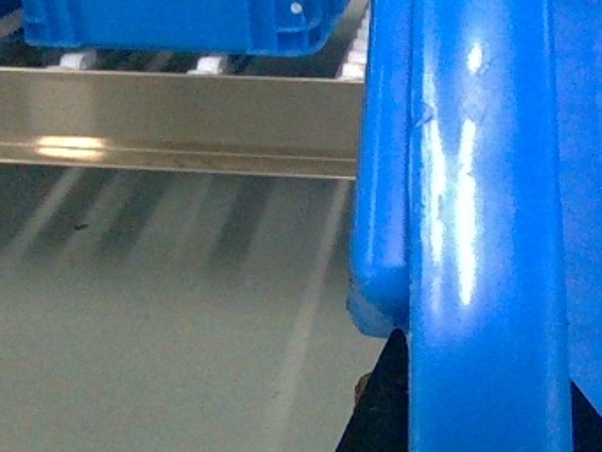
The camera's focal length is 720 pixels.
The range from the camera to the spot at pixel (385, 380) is 7.8 centimetres.
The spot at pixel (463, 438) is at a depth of 6.6 centimetres.
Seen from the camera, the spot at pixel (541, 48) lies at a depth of 7.7 centimetres.
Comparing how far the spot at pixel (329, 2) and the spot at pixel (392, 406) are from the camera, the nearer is the spot at pixel (392, 406).
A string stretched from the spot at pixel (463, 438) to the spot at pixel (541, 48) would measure 4.3 centimetres.
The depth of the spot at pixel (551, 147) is 7.3 centimetres.
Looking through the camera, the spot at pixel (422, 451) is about 6.6 centimetres away.
